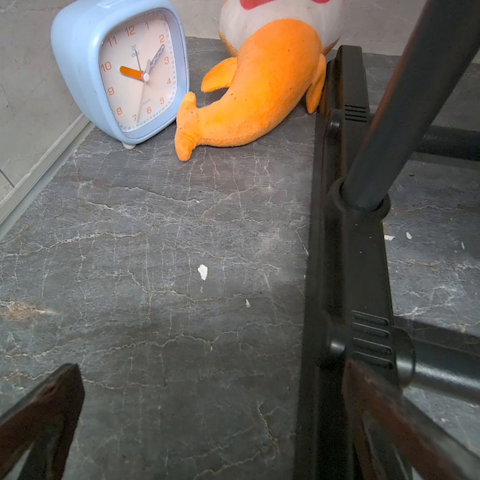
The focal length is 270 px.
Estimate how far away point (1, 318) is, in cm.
16.2
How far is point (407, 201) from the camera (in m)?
0.200
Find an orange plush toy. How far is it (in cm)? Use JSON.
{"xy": [277, 35], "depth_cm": 21.7}
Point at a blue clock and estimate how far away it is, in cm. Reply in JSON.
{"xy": [120, 51], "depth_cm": 19.2}
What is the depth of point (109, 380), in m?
0.141
